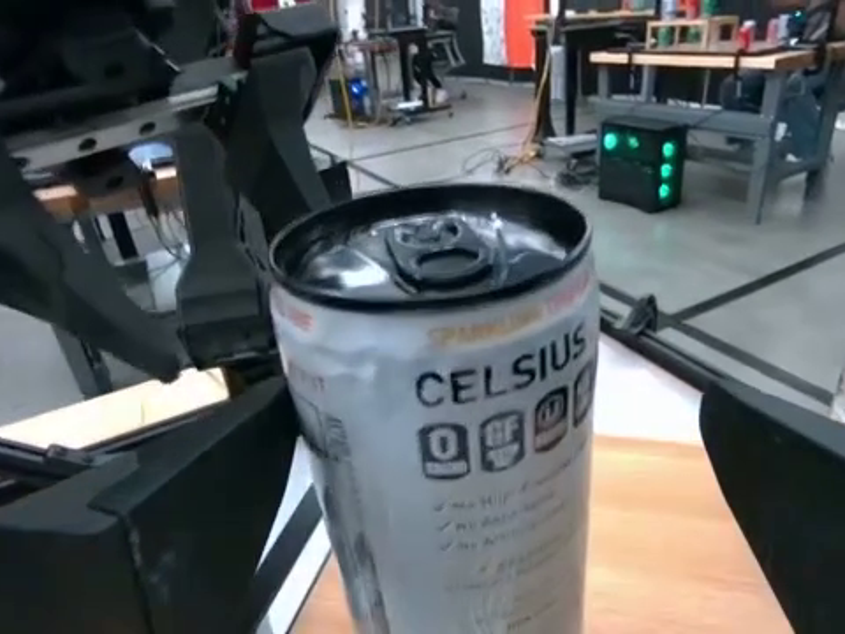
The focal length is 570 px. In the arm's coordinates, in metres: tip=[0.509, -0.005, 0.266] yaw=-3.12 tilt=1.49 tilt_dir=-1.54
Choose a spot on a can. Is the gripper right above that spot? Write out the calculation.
Can: pixel (437, 397)
Where the gripper would land: (503, 411)
Error right in the image ≈ -0.009 m
Error up in the image ≈ -0.024 m, ignoring height (the point only appears above the landing spot because of the viewpoint)
Image right, in the arm's axes = (cos(yaw), sin(yaw)) = (cos(-3.12), sin(-3.12)) = (-1.000, -0.022)
Image up, in the arm's axes = (-sin(yaw), cos(yaw)) = (0.022, -1.000)
Move = error right × image right + error up × image up = -0.009 × (-1.000, -0.022) + (-0.024) × (0.022, -1.000) = (0.008, 0.024) m
New position = tip + move = (0.509, -0.005) + (0.008, 0.024) = (0.517, 0.019) m
Distance to move = √(0.008² + 0.024²) = 0.025 m
Lined up (within 0.02 m)? 0.025 ≥ 0.02, so no
